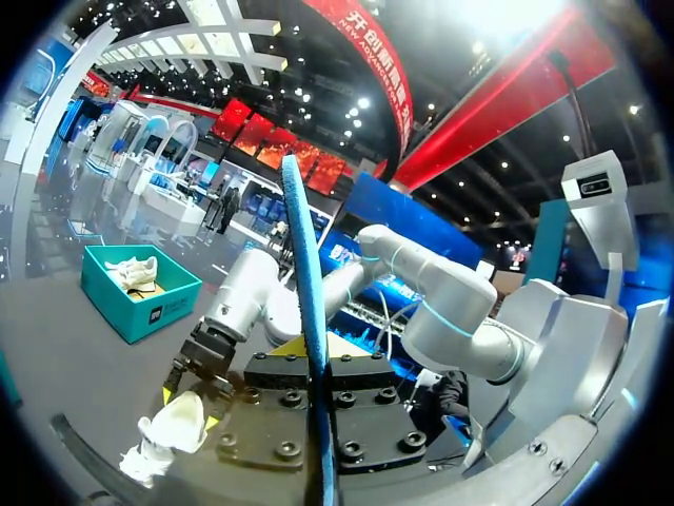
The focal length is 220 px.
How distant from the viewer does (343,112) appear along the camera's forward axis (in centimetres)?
518.0

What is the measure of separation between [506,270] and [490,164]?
11.410 ft

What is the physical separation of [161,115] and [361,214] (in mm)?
5798

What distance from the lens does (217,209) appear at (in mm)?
5678

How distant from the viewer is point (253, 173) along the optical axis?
21.033 ft

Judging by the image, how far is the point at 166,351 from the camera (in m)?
0.459

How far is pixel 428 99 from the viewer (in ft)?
12.550

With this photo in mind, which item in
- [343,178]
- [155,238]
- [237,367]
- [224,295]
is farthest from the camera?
[343,178]

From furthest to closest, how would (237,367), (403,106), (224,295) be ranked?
(403,106) > (237,367) > (224,295)

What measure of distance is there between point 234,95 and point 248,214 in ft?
14.226

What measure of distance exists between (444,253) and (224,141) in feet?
23.177

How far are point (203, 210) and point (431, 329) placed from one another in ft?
21.212

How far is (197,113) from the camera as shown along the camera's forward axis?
17.842 ft

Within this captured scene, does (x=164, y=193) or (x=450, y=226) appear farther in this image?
(x=164, y=193)

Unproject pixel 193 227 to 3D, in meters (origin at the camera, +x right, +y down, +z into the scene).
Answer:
(-3.399, -0.627, 4.816)

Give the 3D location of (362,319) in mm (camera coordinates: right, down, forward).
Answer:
(371, 749, 2377)

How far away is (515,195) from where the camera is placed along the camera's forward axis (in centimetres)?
452.1

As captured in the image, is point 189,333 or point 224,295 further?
point 189,333

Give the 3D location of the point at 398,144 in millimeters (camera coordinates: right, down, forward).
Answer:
(1743, -2698, 4967)

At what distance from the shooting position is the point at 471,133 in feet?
10.810

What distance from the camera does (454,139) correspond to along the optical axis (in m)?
3.737

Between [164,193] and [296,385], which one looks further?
[164,193]

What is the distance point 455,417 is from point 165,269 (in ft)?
4.963
